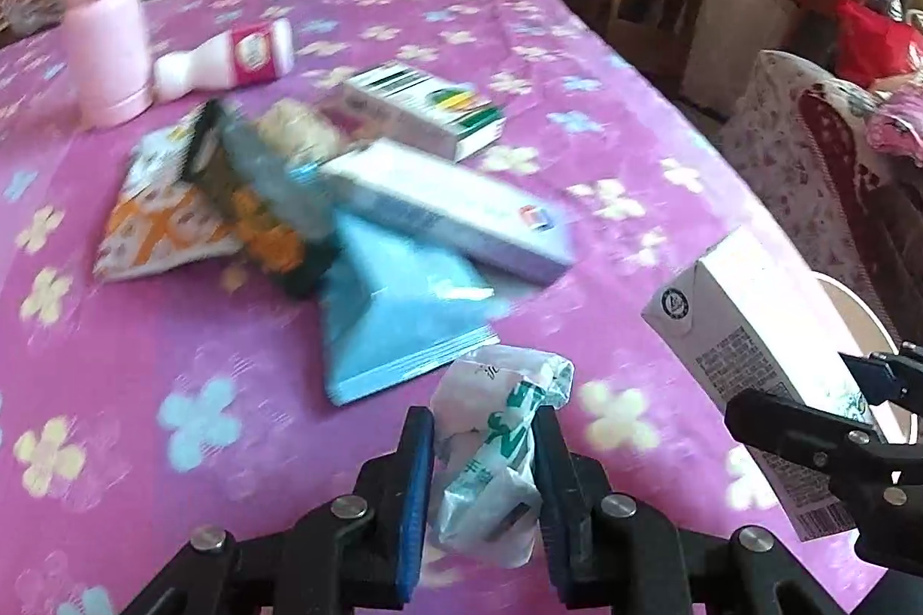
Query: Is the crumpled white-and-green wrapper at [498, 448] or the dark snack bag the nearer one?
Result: The crumpled white-and-green wrapper
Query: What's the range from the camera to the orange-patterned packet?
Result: 18.7 centimetres
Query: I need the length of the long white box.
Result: 12.3 centimetres
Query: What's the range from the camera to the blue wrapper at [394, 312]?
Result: 18.0 centimetres
